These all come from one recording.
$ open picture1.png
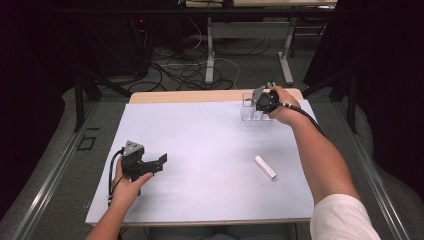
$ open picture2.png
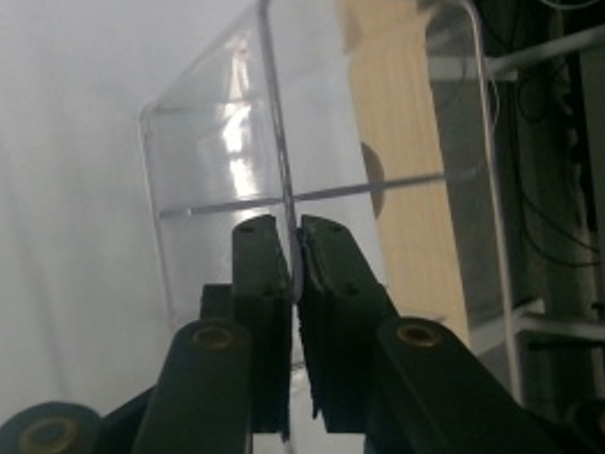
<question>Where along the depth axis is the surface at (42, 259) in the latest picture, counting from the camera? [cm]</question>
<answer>15.8 cm</answer>
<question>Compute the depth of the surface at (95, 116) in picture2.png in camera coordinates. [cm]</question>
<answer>17.1 cm</answer>
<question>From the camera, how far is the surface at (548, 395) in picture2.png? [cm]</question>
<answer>165.7 cm</answer>
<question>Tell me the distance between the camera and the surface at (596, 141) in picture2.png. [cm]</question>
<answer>133.1 cm</answer>
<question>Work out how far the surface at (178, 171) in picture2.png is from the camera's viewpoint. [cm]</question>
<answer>18.8 cm</answer>
